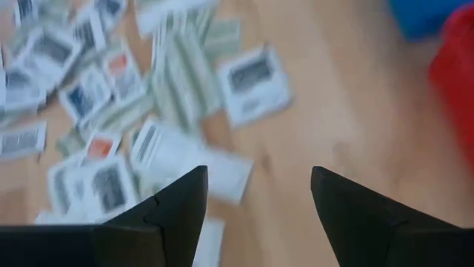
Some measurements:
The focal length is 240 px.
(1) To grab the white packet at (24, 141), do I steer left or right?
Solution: Left.
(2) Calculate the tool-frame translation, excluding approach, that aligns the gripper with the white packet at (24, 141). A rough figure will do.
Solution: 0.24 m left and 0.04 m down.
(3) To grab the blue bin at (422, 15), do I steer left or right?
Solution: Right.
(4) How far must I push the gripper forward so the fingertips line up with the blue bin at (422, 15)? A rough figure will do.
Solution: ~0.07 m.
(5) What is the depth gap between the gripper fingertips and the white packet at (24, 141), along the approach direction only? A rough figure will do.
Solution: ~0.14 m.
